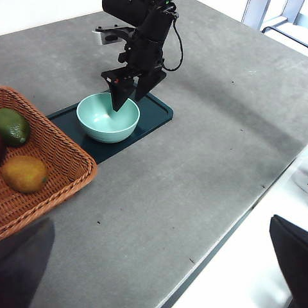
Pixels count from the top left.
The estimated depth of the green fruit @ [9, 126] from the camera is 50.8 centimeters.
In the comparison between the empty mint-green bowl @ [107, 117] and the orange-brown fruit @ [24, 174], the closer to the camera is the orange-brown fruit.
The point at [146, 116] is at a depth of 65.7 centimeters.
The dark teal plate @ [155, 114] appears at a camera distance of 66.6 centimeters.
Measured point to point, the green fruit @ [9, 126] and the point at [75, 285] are 28.6 centimeters apart.
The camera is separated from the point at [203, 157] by 59.7 centimeters.
